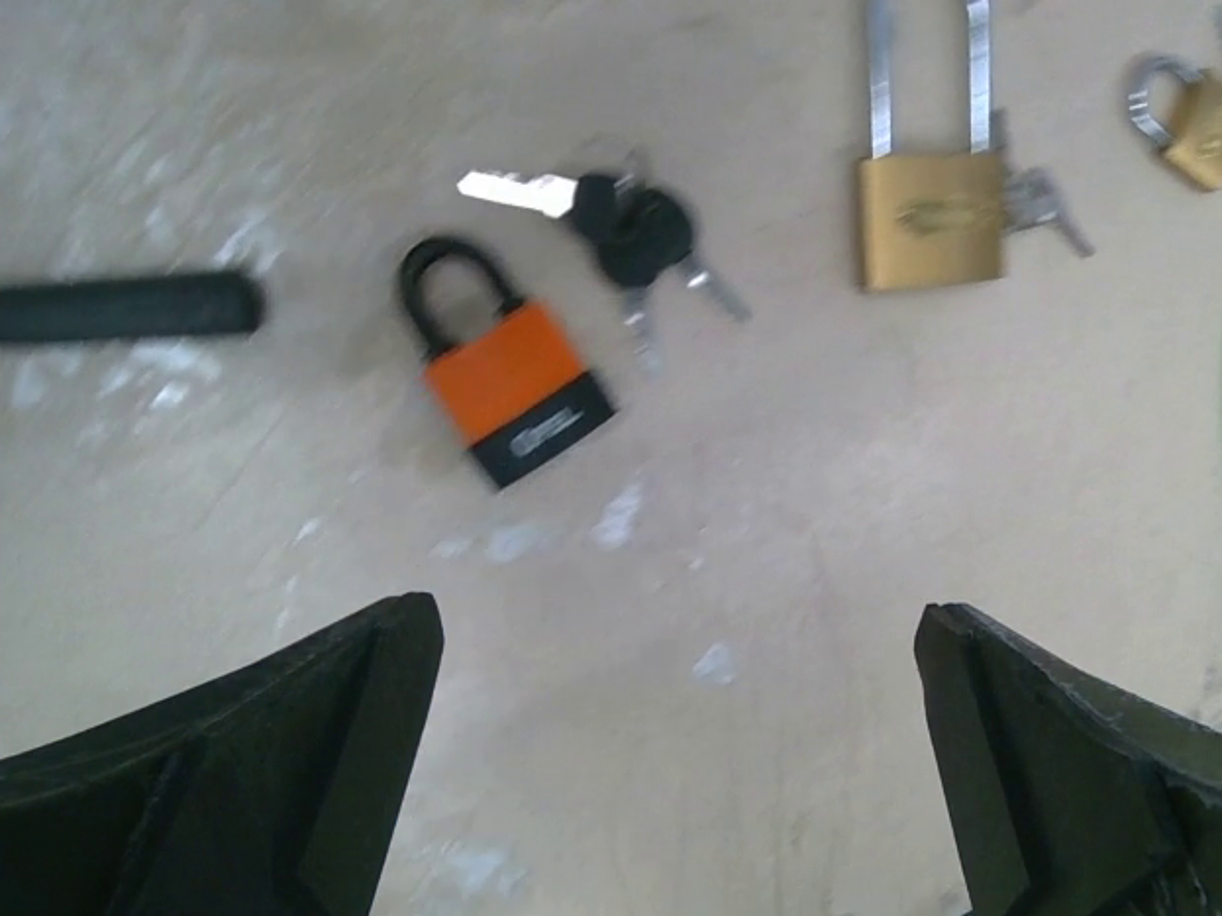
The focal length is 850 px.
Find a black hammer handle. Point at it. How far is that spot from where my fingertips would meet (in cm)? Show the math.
Where the fingertips would meet: at (677, 614), depth ≈ 14.8 cm
Black hammer handle: at (71, 310), depth ≈ 21.8 cm
Ahead = object depth - fingertip depth = 21.8 - 14.8 = 7.0 cm
Right of the fingertips ≈ -16.1 cm
Down from the fingertips ≈ -6.7 cm
Total distance = sqrt(ahead^2 + right^2 + down^2) = sqrt(7.0^2 + (-16.1)^2 + (-6.7)^2) = 18.8 cm
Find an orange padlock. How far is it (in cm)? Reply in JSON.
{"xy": [512, 389], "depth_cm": 24.9}
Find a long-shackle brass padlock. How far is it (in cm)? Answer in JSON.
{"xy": [932, 199], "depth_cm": 29.2}
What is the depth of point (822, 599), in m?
0.33
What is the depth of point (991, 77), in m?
0.31
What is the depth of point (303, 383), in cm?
25.0
